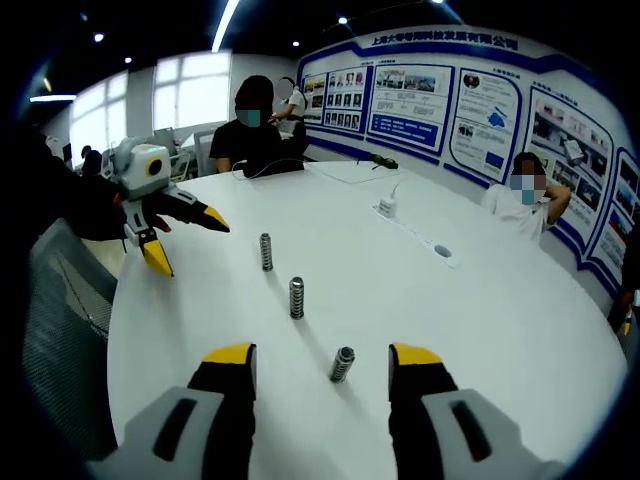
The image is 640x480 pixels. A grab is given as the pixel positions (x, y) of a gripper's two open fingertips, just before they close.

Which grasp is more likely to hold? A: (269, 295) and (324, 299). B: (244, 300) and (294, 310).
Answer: A

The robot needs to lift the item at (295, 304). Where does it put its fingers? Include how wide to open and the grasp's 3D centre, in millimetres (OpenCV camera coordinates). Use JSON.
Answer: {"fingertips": [[287, 289], [306, 310]], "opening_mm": 36, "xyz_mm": [-29, 59, 226]}

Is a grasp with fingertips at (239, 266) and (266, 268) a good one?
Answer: No

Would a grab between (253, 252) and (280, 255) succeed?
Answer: Yes

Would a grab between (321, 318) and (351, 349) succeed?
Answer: No

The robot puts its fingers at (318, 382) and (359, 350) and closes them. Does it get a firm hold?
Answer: Yes

